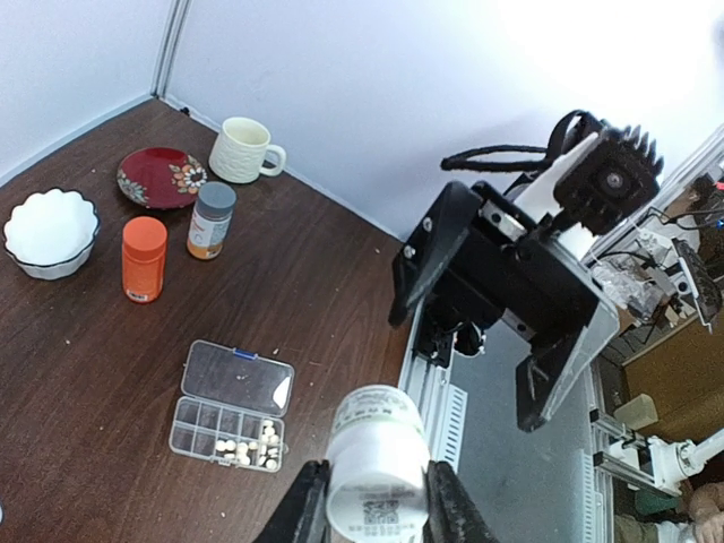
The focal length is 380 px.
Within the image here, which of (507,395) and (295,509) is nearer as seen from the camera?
(295,509)

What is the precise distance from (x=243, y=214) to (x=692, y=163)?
2.775 feet

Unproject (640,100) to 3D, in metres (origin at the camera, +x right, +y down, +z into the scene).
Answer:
(0.480, -0.328, 0.513)

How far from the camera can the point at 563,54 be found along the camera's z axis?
51.4 cm

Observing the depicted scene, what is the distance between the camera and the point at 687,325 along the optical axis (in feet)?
7.503

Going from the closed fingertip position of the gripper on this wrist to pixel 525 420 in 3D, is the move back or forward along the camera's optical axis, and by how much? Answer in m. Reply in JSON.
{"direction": "forward", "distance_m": 0.060}

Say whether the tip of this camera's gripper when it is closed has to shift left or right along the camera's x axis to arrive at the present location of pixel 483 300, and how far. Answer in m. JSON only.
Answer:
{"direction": "right", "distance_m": 0.064}

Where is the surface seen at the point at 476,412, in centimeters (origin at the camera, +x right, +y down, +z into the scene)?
(17.4, 21.7, 59.8)

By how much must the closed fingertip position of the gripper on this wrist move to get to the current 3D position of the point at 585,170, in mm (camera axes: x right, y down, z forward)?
(100, -106, 63)

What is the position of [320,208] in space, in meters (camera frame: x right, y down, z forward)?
(-0.100, -0.143, 0.719)

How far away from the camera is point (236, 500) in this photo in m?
0.353

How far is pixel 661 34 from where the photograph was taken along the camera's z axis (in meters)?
0.426

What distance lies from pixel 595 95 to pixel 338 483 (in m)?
0.717

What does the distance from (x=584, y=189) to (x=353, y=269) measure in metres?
0.519

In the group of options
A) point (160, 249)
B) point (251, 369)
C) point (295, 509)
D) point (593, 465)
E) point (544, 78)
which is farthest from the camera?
point (593, 465)

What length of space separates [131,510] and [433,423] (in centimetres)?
42.4

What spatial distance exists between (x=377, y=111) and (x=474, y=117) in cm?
18.3

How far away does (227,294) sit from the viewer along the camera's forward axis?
50.7 cm

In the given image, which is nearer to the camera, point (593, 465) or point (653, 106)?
point (653, 106)

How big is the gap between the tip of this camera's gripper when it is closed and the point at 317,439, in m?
0.387

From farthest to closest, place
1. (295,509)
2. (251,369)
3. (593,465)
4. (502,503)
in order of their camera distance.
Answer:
(593,465), (502,503), (251,369), (295,509)

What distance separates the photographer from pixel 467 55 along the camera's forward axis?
0.565m

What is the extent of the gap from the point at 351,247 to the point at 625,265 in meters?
0.596

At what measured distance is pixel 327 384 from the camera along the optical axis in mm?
502

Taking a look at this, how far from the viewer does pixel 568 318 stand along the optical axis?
0.639ft

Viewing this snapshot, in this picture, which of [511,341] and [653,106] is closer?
[653,106]

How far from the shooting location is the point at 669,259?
66.0 cm
